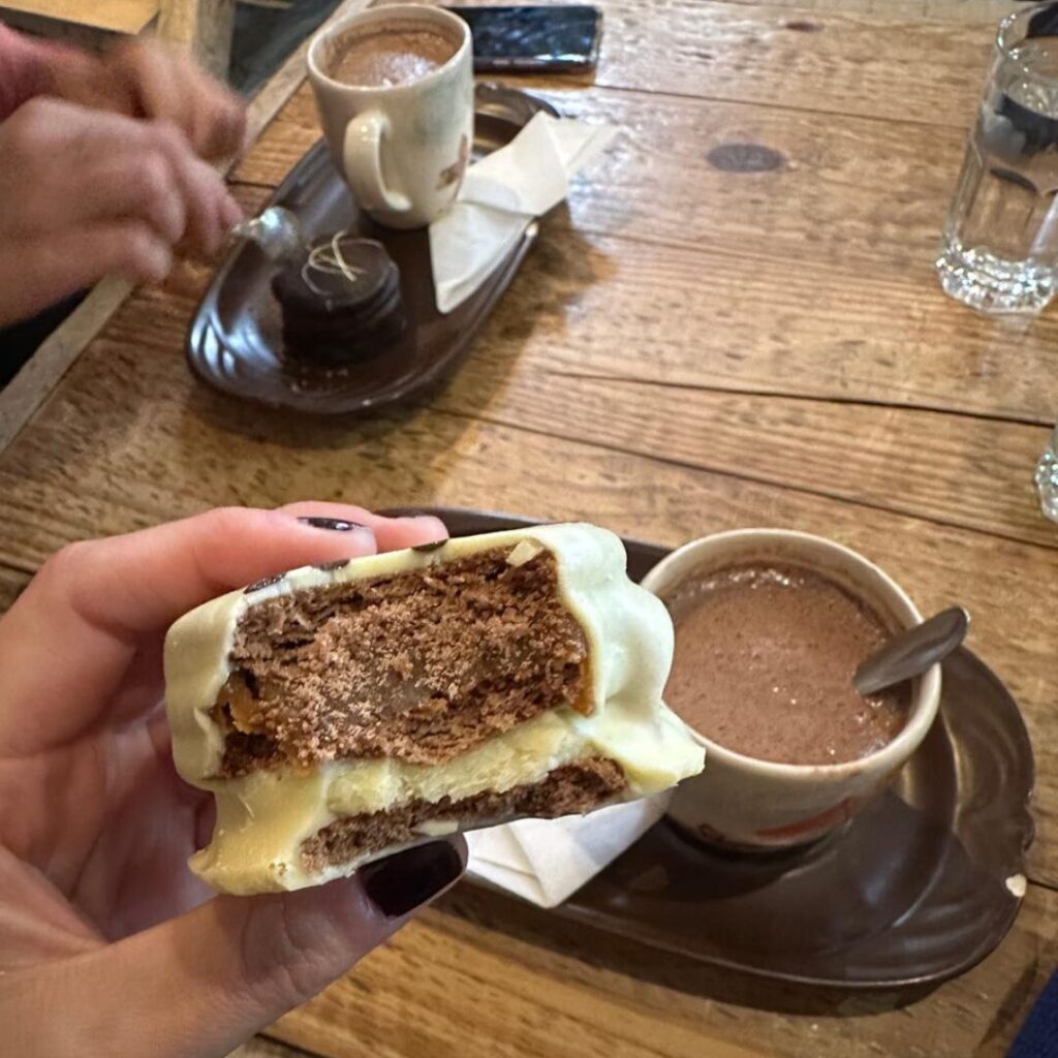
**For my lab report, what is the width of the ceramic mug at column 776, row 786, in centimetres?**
7.7 cm

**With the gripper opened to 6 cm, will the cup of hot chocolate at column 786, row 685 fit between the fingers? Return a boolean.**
false

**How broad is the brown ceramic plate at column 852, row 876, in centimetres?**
15.8 cm

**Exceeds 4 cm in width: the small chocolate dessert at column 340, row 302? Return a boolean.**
true

